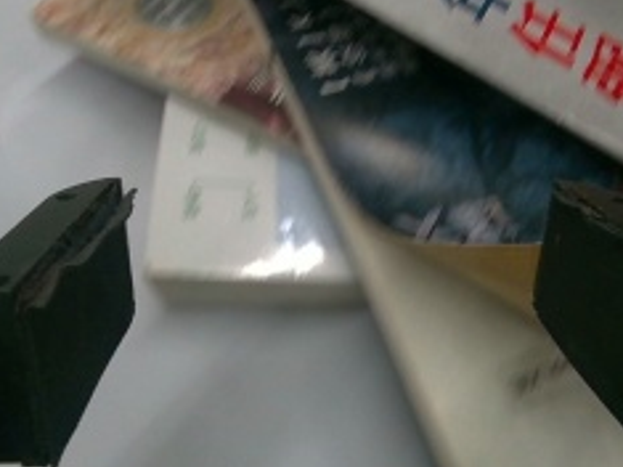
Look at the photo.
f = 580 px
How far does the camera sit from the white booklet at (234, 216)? 147 mm
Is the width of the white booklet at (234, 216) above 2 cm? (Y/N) Y
